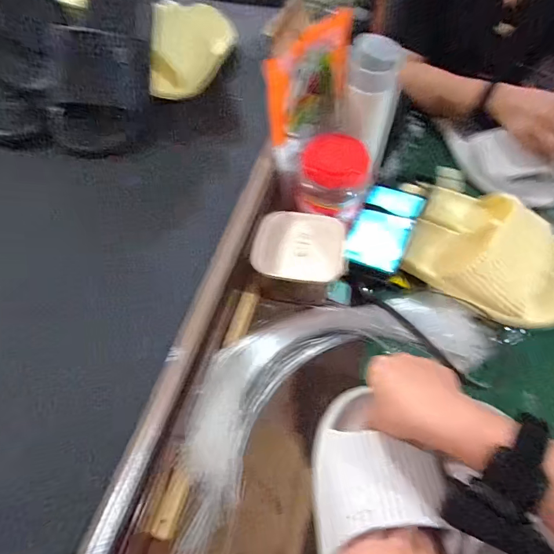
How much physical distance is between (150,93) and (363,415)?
490mm

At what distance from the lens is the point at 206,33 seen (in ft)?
1.98

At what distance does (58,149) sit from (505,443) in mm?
561

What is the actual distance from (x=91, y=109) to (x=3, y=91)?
10.1 centimetres

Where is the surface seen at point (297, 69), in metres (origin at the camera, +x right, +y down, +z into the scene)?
(0.025, -0.250, 0.460)

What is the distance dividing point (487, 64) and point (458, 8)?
0.409ft

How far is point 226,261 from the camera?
0.41 m

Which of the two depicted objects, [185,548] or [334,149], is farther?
[334,149]

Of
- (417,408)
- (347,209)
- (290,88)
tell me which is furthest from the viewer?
(347,209)

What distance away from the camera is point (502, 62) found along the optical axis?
78.5 cm

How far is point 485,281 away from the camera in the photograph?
1.534 ft

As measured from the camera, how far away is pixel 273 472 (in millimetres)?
383

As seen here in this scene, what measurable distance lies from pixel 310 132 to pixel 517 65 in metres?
0.59

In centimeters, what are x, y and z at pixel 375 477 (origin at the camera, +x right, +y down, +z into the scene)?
(8.7, 17.6, 33.6)

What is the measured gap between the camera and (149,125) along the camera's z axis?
20.32 inches

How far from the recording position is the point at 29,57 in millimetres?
475

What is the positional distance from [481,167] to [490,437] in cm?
51.5

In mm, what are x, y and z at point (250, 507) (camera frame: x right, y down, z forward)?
(-26, 222, 367)

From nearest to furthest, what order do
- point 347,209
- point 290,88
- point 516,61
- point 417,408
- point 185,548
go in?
1. point 417,408
2. point 185,548
3. point 290,88
4. point 347,209
5. point 516,61

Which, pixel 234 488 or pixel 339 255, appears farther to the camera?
pixel 339 255

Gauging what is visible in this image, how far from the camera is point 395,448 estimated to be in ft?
1.18

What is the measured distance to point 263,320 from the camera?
49.1 cm

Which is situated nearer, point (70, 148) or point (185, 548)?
point (185, 548)
